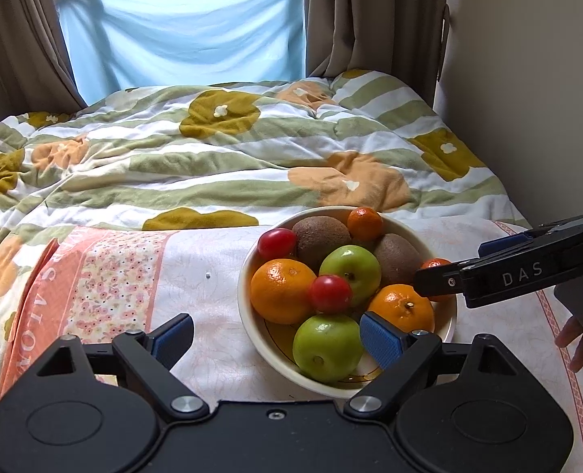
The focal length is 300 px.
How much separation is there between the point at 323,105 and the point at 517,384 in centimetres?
104.8

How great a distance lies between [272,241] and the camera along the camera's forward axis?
27.1 centimetres

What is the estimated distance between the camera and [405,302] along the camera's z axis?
22.2 centimetres

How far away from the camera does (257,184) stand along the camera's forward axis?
26.10 inches

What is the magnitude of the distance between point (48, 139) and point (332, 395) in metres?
1.224

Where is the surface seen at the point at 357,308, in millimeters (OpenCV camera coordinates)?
(55, 60, 245)

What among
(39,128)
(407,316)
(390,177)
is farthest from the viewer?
(39,128)

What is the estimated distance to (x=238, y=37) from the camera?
117.0cm

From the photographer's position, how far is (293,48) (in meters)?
1.235

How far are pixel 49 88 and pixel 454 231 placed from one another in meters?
1.651

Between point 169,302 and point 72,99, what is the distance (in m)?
1.438

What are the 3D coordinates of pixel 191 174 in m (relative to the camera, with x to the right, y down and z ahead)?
(-0.252, -0.161, 0.732)

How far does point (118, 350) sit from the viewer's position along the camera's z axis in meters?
0.079

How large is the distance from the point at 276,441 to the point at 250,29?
58.95 inches

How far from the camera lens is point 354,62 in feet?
3.388

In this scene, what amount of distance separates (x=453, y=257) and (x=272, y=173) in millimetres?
469

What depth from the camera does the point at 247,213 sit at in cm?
62.6

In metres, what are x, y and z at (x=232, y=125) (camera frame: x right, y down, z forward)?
(-0.166, -0.321, 0.819)

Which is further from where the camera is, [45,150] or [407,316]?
[45,150]

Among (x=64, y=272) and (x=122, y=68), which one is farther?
(x=122, y=68)

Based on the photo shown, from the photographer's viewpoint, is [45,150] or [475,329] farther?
[45,150]

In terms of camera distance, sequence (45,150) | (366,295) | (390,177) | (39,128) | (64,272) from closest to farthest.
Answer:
(366,295)
(64,272)
(390,177)
(45,150)
(39,128)

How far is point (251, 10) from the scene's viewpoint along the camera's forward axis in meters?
1.082
